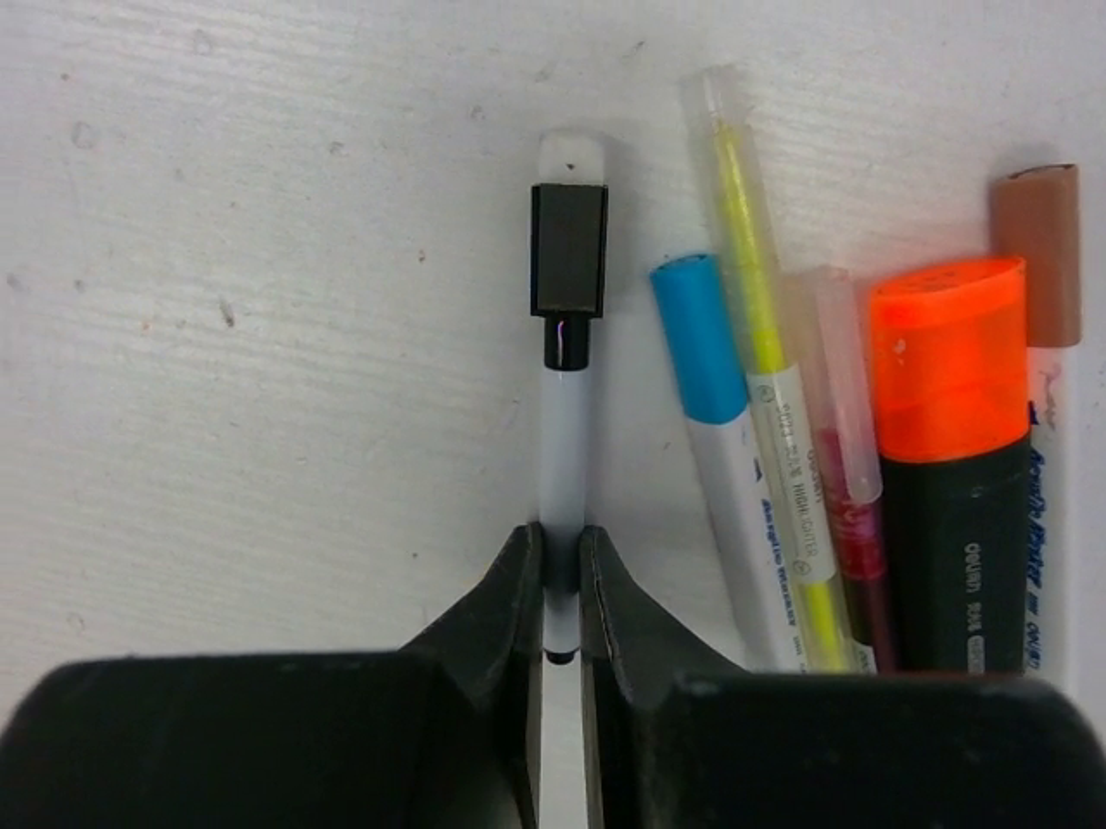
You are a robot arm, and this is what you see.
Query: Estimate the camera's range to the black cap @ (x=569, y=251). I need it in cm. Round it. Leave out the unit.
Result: 12
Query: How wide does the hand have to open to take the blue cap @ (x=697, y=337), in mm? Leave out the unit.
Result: 12
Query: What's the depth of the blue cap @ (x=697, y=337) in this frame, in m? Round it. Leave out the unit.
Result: 0.12
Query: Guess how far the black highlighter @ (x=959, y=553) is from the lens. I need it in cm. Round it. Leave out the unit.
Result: 13
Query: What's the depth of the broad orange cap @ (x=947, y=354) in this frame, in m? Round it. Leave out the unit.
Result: 0.12
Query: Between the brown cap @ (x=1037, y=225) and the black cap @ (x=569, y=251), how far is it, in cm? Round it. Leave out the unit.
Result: 8
